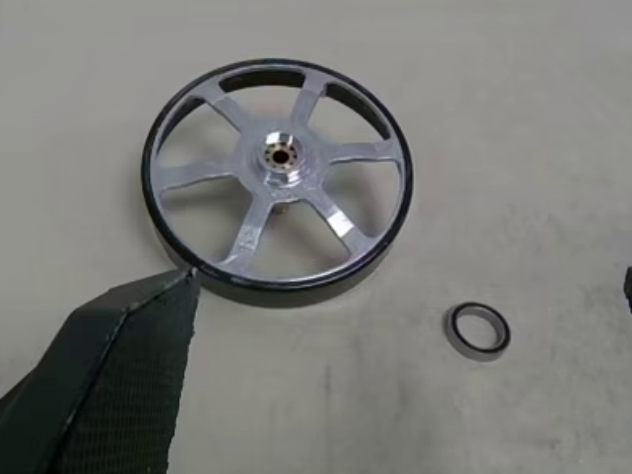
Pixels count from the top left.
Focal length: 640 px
Tell me the distance from the viewpoint to pixel [340, 313].
1: 3 cm
2: 19 cm
3: 6 cm
4: 10 cm
2
How distant is pixel [340, 313] from pixel [409, 300]?
1: 2 cm
2: 5 cm
1
Distance, pixel [498, 267] to pixel [351, 363]?
1: 7 cm
2: 30 cm
3: 14 cm
1
is pixel [319, 421] closer than 20 cm to the camera
1: Yes
2: No
1
Estimate depth: pixel [118, 203].
1: 9 cm
2: 13 cm
3: 30 cm
4: 20 cm
4
How far does pixel [498, 267] lie from the point of view of this shot?
1: 14 cm
2: 21 cm
2
What distance is there between pixel [319, 421] and pixel [118, 203]?
1: 82 cm
2: 19 cm
3: 40 cm
4: 9 cm
4
How far does pixel [351, 363] lie from the point of view of this shot?
1: 10 cm
2: 18 cm
2
